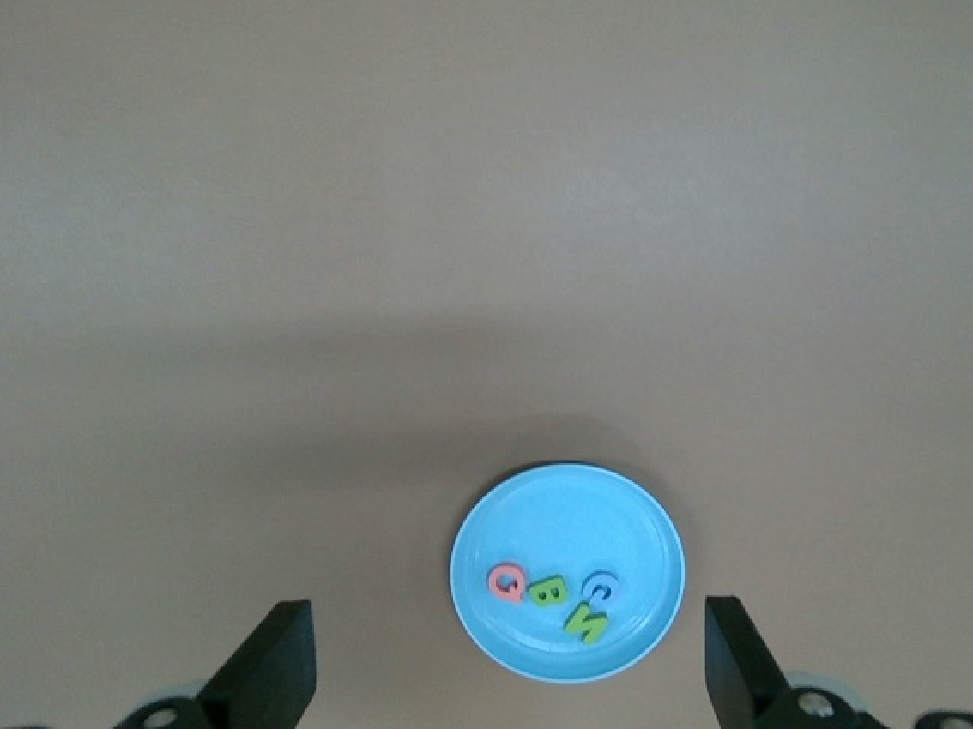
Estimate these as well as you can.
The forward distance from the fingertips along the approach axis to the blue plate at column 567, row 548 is 40 cm.
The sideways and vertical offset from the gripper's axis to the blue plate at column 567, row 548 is 3 cm right and 14 cm down.
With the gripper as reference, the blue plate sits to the right.
